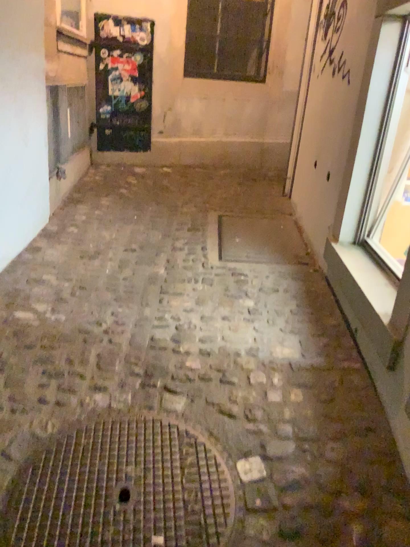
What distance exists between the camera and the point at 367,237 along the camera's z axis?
249 cm

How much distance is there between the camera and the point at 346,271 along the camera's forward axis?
227 cm

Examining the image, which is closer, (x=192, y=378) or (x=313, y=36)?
(x=192, y=378)

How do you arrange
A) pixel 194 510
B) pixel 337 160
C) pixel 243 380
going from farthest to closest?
1. pixel 337 160
2. pixel 243 380
3. pixel 194 510

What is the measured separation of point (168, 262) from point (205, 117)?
8.72 feet

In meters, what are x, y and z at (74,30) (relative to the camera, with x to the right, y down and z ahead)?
(-1.08, -1.99, 3.78)

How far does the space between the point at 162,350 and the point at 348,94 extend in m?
1.80

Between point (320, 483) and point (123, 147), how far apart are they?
4.03 meters

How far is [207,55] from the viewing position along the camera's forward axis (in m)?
4.73

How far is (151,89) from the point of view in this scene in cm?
468

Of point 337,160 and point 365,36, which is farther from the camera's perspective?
point 337,160

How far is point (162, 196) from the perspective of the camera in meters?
4.18

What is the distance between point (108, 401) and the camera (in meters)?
1.76

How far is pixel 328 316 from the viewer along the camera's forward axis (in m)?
2.39

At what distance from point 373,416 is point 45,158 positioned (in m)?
2.50

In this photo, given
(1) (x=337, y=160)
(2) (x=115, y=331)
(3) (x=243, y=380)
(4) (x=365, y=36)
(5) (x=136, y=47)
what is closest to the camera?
(3) (x=243, y=380)

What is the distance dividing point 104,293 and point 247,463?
1310mm

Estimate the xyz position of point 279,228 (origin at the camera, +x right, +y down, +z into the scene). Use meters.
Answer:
(0.60, -0.31, 3.59)

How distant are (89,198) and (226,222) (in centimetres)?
122

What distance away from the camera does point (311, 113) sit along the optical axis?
3559 mm

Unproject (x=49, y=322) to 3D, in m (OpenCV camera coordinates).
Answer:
(-0.75, 0.27, 2.19)

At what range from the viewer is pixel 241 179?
16.4ft
